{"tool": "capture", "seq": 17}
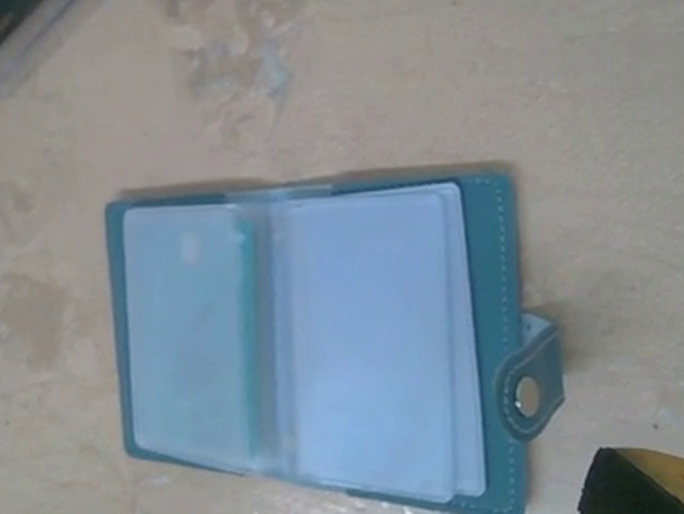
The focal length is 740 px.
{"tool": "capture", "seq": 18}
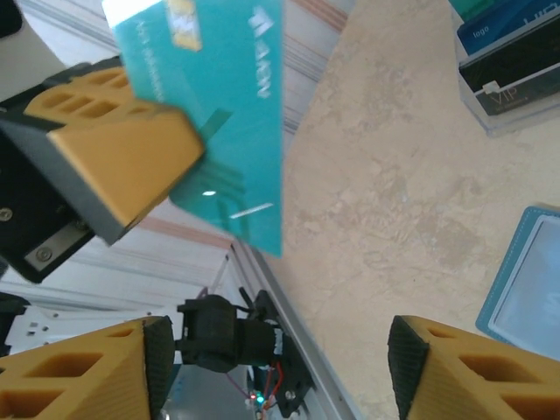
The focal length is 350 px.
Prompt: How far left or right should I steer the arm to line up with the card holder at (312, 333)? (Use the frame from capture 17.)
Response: right 1.8 centimeters

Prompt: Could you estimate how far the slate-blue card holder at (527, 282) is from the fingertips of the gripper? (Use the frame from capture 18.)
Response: about 23.6 centimeters

